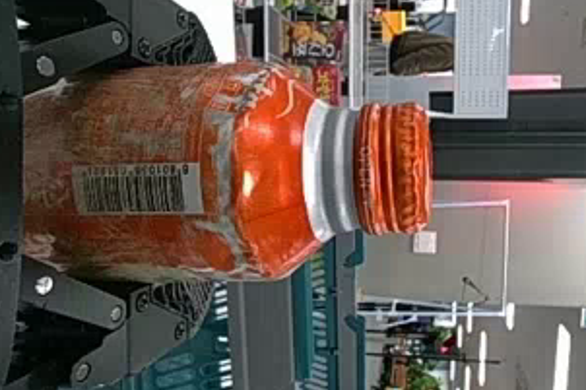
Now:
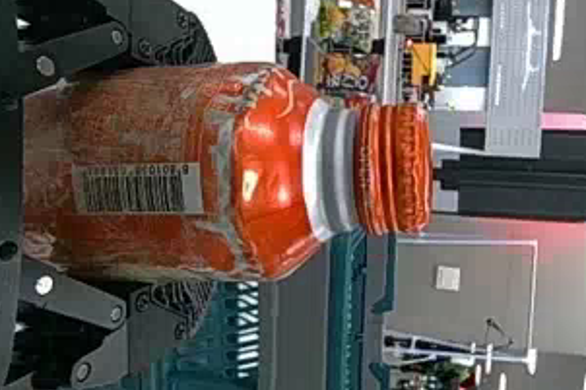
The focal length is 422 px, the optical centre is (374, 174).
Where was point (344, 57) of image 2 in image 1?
[309, 25]
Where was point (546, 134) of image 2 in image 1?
[513, 95]
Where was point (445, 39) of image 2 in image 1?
[414, 6]
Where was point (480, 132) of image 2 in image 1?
[448, 96]
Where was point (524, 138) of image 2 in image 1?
[492, 99]
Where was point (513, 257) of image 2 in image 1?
[487, 218]
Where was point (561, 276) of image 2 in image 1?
[532, 233]
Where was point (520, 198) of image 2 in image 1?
[490, 159]
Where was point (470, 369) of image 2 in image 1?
[452, 330]
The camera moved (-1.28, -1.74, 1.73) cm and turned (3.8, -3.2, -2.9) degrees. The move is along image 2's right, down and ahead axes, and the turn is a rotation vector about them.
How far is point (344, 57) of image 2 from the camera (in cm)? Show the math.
Same point in image 1: (309, 25)
Lens distortion: small
With the camera's turn undone = (309, 25) rotated by (-3.8, 3.2, 2.9) degrees = (341, 54)
Parallax in x = 341 - 344 = -3 px, too small to triangulate
Estimated depth ~ 152.9 cm
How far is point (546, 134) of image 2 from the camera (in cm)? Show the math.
Same point in image 1: (513, 95)
Lens distortion: small
With the camera's turn undone = (513, 95) rotated by (-3.8, 3.2, 2.9) degrees = (541, 130)
Parallax in x = 541 - 546 = -5 px, too small to triangulate
Estimated depth ~ 158.3 cm
